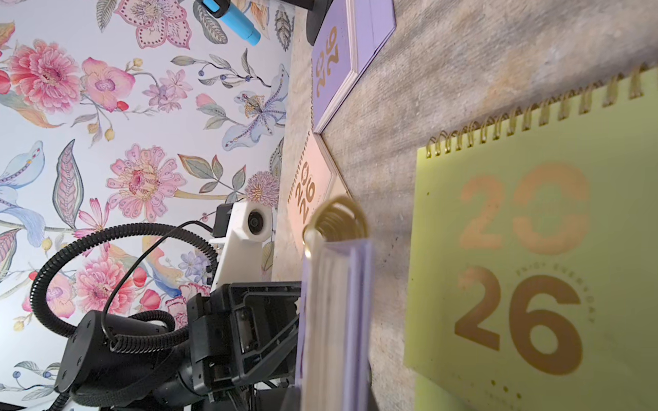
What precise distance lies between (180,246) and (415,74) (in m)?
0.637

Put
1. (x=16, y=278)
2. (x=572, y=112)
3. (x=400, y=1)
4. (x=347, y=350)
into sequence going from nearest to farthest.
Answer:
1. (x=347, y=350)
2. (x=572, y=112)
3. (x=400, y=1)
4. (x=16, y=278)

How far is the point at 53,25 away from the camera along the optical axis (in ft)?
2.242

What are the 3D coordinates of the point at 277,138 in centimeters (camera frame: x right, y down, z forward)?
(-12.8, -15.4, 84.9)

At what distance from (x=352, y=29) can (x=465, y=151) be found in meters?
0.319

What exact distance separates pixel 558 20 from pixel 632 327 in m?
0.160

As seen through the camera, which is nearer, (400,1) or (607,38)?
(607,38)

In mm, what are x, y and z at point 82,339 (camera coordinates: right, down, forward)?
(-195, 99, 263)

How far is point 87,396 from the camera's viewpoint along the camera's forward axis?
0.238 meters

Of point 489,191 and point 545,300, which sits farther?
point 489,191

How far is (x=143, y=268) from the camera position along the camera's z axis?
0.734 m

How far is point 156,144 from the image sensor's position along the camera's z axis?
746 mm

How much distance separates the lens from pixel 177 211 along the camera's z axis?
2.479 ft

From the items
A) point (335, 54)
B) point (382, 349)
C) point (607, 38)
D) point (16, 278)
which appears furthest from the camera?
point (16, 278)

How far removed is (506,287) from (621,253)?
49mm

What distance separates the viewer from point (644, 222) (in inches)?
4.62

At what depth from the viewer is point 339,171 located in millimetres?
470

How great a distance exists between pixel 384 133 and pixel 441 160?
0.158m

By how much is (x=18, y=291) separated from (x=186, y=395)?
59.2 centimetres

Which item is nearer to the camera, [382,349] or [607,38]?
[607,38]

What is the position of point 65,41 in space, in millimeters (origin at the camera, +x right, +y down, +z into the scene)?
(-538, -311, 690)

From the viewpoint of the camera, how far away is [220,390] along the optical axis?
0.240 m

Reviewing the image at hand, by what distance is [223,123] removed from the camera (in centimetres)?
80.2
